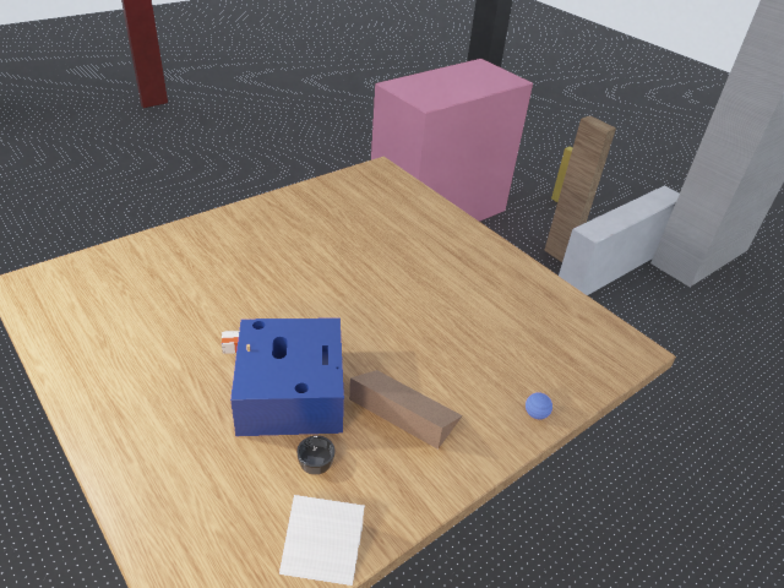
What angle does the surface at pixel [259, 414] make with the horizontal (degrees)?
90

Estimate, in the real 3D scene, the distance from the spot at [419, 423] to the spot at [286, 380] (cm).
19.7

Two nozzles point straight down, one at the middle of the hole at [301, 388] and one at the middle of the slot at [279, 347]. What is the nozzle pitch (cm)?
8.6

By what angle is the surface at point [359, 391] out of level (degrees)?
89

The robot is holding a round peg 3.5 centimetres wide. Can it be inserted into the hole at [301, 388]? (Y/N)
N

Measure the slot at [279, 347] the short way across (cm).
2.1

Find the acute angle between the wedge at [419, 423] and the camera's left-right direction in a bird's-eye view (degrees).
33

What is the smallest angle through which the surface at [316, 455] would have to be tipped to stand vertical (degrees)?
90

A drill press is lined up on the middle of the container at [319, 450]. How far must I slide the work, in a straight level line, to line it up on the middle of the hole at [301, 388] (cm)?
6.6

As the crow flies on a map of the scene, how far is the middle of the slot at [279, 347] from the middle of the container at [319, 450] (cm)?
15.1

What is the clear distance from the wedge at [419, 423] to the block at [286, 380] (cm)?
1.2

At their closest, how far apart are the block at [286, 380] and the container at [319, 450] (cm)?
1.9

